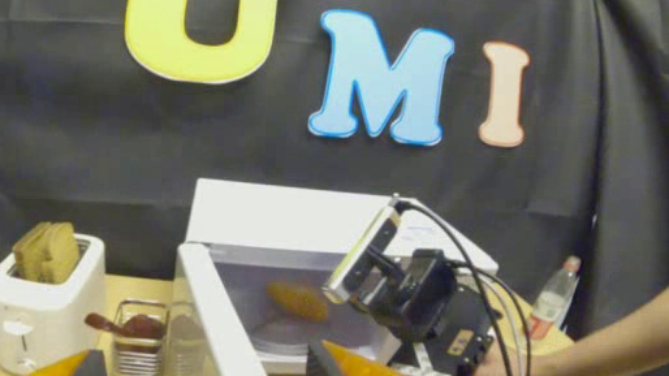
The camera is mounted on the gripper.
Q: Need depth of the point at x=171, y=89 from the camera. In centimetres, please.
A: 74.7 centimetres.
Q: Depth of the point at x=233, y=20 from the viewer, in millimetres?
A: 766 millimetres.
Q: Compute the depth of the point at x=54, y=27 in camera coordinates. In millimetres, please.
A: 597 millimetres.
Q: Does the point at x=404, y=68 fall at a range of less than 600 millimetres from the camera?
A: No.
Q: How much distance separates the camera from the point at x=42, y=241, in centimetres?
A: 45.0 centimetres.
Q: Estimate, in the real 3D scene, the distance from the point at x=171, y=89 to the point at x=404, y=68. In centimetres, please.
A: 53.6 centimetres.
